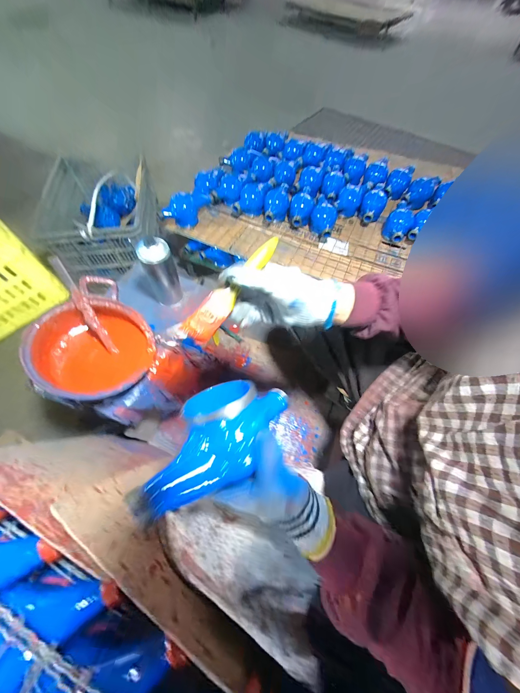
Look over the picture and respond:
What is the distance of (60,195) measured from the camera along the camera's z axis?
913mm

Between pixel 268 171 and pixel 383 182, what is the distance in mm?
464

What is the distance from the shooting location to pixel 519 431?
0.178 meters

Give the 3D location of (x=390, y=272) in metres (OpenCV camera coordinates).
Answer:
(0.437, -0.249, 0.808)

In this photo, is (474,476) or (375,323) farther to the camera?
(375,323)

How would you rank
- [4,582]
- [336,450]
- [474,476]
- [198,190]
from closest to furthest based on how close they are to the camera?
[474,476] → [4,582] → [336,450] → [198,190]

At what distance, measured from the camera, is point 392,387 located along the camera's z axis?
0.457 meters

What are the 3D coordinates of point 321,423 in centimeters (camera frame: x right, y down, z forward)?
(19.3, 24.0, 75.3)

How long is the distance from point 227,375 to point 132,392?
337 millimetres

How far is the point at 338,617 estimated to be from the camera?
9.14 inches

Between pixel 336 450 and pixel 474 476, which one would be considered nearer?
pixel 474 476

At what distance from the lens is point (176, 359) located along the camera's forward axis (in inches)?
21.78

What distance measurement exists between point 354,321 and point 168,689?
449 mm

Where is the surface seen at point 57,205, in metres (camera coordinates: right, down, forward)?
(-0.755, -0.527, 0.896)

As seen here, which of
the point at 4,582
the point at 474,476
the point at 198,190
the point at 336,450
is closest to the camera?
the point at 474,476

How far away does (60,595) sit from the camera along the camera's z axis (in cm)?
26.1

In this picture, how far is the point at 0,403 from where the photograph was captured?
29.80 inches

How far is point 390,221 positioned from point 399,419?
31.24 inches

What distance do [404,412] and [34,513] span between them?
0.502m

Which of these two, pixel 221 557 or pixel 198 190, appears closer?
pixel 221 557

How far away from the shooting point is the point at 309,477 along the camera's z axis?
365 mm

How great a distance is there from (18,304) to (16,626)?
98.9 centimetres

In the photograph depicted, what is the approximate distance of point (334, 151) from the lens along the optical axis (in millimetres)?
1020
